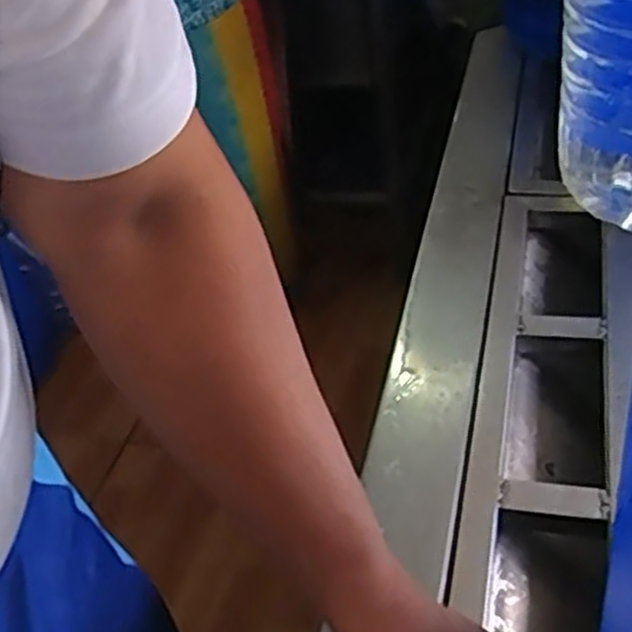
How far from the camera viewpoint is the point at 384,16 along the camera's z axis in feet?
4.59

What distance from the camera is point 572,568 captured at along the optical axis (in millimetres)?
617

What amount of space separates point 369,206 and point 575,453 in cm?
100.9

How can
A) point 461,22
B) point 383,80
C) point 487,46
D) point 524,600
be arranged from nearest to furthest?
point 524,600 < point 487,46 < point 383,80 < point 461,22

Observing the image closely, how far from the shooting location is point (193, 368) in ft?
1.20

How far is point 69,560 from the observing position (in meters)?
0.58

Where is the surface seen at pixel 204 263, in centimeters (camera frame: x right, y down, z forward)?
(-5.0, -2.5, 35.7)

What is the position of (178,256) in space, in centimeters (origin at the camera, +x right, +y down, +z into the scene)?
(-6.1, -2.8, 35.5)

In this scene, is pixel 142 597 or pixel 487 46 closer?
pixel 142 597

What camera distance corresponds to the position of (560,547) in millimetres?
613

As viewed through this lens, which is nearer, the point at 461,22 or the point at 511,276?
the point at 511,276

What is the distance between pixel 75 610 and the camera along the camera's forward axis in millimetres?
587

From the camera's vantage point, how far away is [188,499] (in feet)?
5.04

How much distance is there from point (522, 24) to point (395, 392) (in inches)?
26.01

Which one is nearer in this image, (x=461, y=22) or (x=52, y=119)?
(x=52, y=119)

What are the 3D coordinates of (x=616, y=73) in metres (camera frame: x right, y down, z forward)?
(0.268, -0.216, 0.651)

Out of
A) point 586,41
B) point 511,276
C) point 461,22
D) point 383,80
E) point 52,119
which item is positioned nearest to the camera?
point 52,119

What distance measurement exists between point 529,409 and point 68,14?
53.6 cm

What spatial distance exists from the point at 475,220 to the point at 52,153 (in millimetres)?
619

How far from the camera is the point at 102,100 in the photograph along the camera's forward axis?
0.934 feet

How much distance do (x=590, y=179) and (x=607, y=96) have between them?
0.12 m

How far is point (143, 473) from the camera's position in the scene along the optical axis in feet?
5.19

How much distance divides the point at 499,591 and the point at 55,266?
0.38 meters
